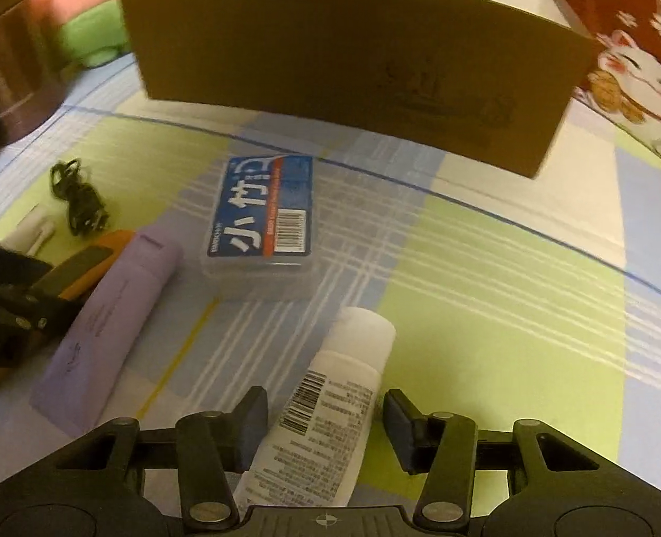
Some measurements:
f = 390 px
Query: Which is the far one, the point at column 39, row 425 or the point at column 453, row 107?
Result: The point at column 453, row 107
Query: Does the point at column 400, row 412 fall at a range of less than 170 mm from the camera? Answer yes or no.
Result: Yes
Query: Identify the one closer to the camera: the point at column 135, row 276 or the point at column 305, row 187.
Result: The point at column 135, row 276
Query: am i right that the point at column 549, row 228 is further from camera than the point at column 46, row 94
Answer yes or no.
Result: No
